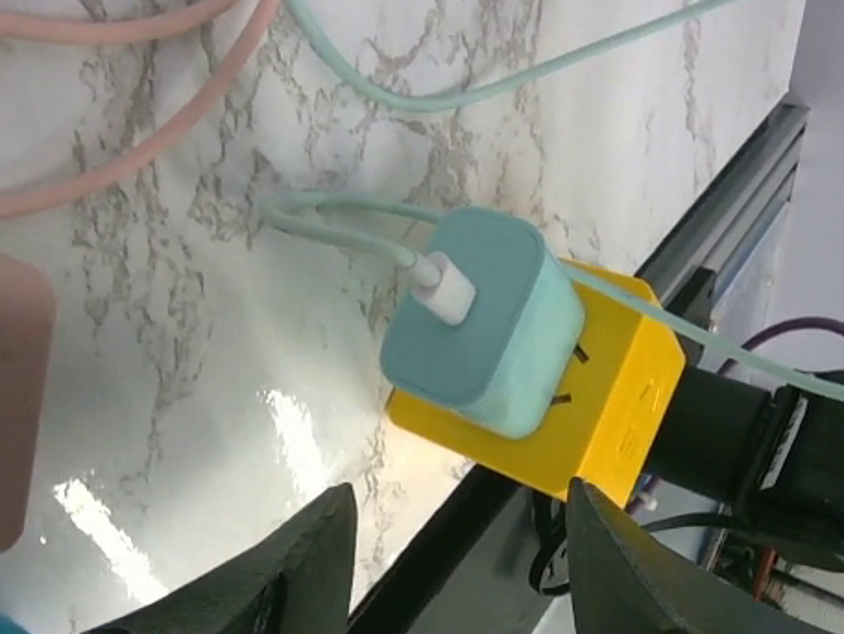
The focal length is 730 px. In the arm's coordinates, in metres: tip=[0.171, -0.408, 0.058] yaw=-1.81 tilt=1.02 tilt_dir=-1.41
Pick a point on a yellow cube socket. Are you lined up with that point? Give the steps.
Yellow cube socket: pixel (615, 402)
Spot straight below the gripper: (287, 432)
Gap right in the picture ~ 0.057 m
Gap up in the picture ~ 0.000 m
Picture right, in the arm's axes = (cos(yaw), sin(yaw)) = (cos(-1.81), sin(-1.81)) = (-0.237, -0.972)
Picture up, in the arm's axes = (-sin(yaw), cos(yaw)) = (0.972, -0.237)
Move = gap right * picture right + gap up * picture up = 0.057 * (-0.237, -0.972) + 0.000 * (0.972, -0.237) = (-0.014, -0.055) m
New position = tip + move = (0.171, -0.408) + (-0.014, -0.055) = (0.157, -0.463) m
Distance to move = sqrt((-0.014)**2 + (-0.055)**2) = 0.057 m
Lined up (within 0.02 m)? 0.057 >= 0.02, so no
